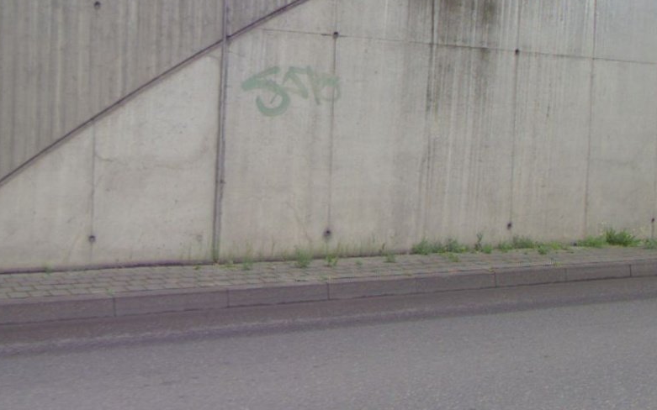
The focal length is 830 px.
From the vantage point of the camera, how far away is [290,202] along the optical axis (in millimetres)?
8375

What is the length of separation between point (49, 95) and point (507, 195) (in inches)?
220

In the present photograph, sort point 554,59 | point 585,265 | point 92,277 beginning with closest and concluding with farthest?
1. point 92,277
2. point 585,265
3. point 554,59

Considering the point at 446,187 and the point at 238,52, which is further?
the point at 446,187

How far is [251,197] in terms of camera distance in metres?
8.11

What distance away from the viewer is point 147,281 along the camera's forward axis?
22.1ft

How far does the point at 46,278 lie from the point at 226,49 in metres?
2.71

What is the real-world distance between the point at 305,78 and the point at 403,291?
2247mm

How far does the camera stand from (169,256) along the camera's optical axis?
25.0 ft

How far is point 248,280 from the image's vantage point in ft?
23.4

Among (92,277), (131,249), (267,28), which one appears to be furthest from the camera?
(267,28)

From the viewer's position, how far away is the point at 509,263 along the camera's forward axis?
8.79m

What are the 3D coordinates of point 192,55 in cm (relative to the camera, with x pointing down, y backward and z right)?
(-134, -757, -127)

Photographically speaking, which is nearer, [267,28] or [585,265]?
[267,28]

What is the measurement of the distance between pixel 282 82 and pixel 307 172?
0.93 m

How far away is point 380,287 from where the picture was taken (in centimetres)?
783

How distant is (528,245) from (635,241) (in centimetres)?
168

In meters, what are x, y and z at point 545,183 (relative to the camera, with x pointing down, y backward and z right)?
(-0.27, -10.44, 2.56)

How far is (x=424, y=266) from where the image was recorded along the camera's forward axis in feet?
27.2

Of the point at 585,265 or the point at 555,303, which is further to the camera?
the point at 585,265

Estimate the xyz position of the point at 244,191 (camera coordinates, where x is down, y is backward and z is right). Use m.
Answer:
(-0.12, -8.05, -0.83)

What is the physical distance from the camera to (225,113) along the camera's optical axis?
7.83 metres

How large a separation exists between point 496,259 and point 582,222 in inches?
98.9
